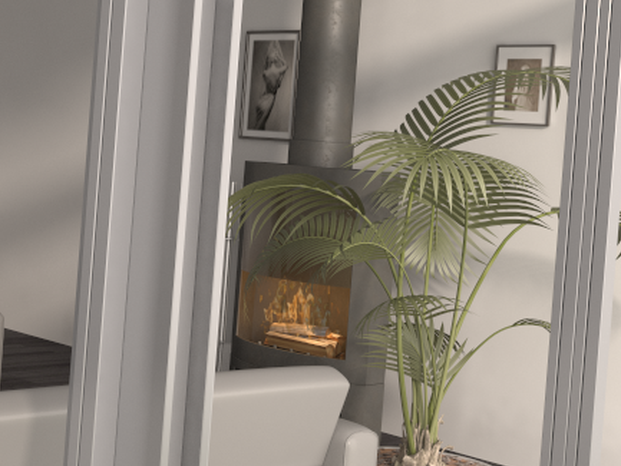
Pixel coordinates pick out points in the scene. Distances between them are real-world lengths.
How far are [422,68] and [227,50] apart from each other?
375cm

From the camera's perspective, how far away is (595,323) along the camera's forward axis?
356cm

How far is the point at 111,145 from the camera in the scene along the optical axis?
7.67 feet

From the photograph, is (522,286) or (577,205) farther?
(522,286)

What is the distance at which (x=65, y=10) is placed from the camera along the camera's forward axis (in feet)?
25.8

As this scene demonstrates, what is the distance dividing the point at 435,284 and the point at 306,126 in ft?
3.21

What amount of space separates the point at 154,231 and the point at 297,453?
1332 millimetres

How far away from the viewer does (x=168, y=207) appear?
2313 mm

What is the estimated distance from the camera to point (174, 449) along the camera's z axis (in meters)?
2.41

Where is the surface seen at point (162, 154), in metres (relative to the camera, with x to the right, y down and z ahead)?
(-0.27, -0.15, 2.33)

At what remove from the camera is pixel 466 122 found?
4370 mm

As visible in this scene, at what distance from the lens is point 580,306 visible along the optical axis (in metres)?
3.59

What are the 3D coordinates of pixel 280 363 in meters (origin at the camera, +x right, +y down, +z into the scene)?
(-0.14, 0.57, 5.61)

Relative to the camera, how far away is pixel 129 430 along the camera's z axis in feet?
7.81

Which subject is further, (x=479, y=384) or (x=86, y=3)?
(x=86, y=3)

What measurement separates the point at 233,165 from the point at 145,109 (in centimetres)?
450

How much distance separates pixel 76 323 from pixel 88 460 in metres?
0.28

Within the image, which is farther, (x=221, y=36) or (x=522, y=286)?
(x=522, y=286)

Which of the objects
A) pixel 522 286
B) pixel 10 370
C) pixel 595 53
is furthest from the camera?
pixel 10 370

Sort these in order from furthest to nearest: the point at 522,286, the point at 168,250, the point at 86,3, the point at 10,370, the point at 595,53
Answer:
the point at 86,3 → the point at 10,370 → the point at 522,286 → the point at 595,53 → the point at 168,250

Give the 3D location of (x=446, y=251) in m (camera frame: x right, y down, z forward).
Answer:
(0.59, 0.08, 5.65)

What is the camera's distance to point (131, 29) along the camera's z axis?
233cm

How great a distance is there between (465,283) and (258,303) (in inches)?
40.2
